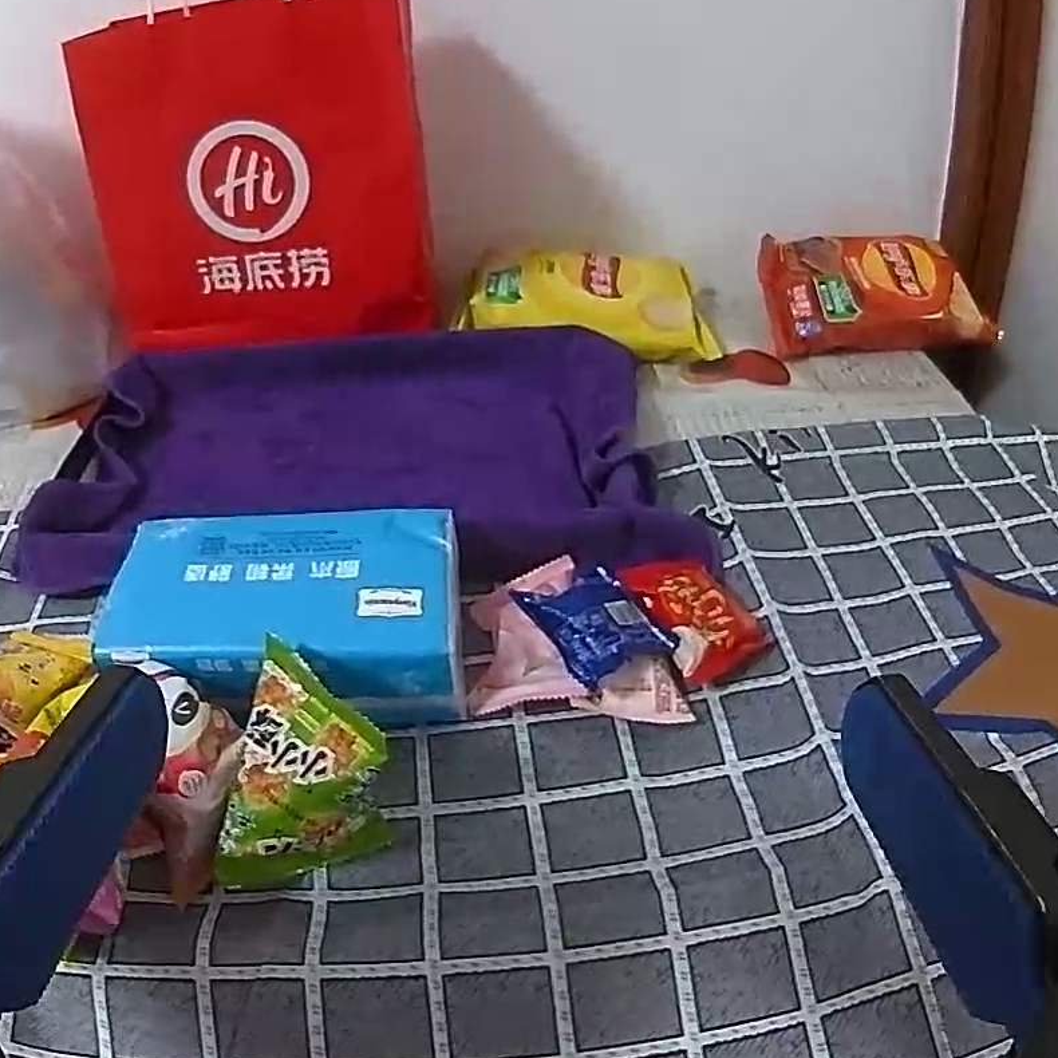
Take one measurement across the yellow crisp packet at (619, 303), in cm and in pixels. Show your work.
Actual size ≈ 17.5 cm
Edge pixels: (471, 277), (707, 320)
Apparent size = sqrt((707 - 471)^2 + (320 - 277)^2) = 240 px
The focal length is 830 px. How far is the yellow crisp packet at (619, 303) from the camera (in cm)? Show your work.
Depth = focal length * actual size / apparent size = 830 * 17.5 / 240 = 60.5 cm
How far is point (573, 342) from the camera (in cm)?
55.0
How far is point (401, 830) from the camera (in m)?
0.299
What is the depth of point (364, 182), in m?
0.501
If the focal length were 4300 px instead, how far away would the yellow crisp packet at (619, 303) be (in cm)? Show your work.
Depth = focal length * actual size / apparent size = 4300 * 17.5 / 240 = 313.5 cm
